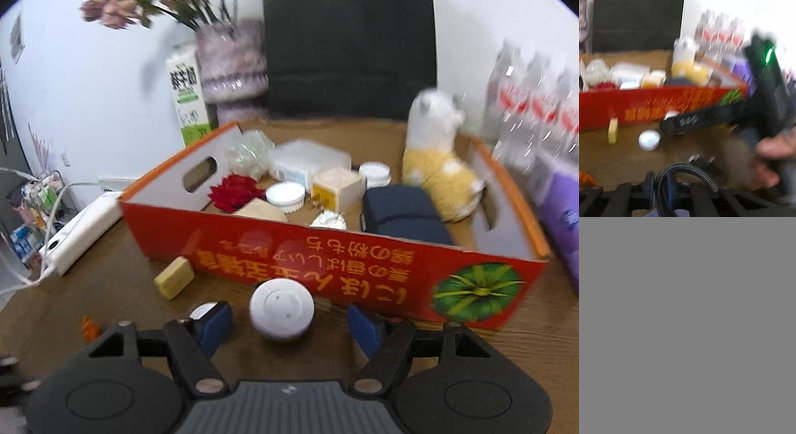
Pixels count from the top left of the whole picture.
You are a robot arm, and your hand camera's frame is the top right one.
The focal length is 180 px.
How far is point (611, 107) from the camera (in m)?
0.25
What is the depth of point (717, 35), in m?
0.55
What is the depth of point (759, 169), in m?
0.17
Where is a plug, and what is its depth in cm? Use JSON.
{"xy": [701, 160], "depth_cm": 23.9}
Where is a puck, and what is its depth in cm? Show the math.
Position in the image: (649, 140)
Edges: (638, 140), (660, 140)
Size in pixels = 660 - 638 = 22 px
Actual size ~ 3.2 cm
Distance from the camera = focal length * actual size / size in pixels = 180 * 3.2 / 22 = 26.2 cm
